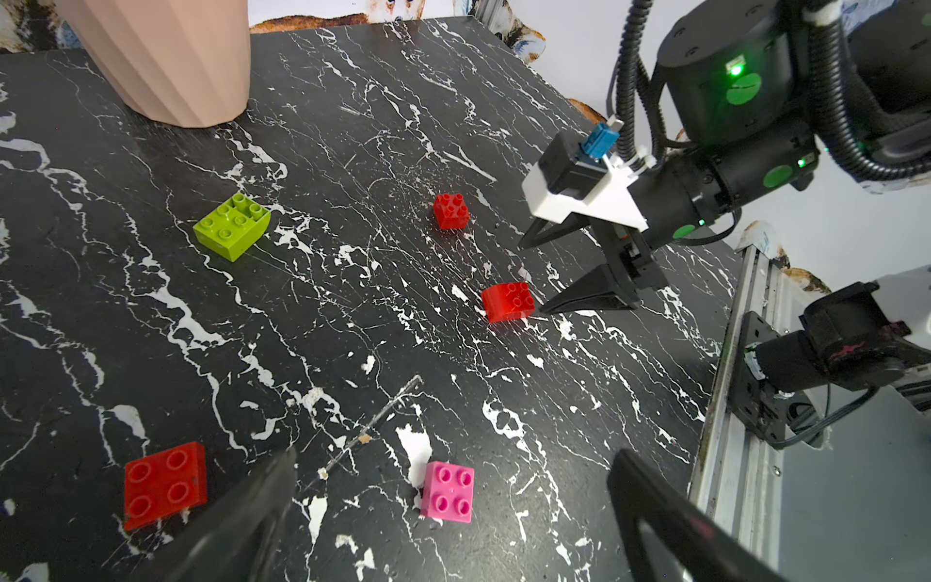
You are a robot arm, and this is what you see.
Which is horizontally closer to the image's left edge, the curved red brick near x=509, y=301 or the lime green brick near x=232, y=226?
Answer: The lime green brick
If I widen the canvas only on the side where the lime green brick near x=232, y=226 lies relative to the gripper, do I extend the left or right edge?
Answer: Left
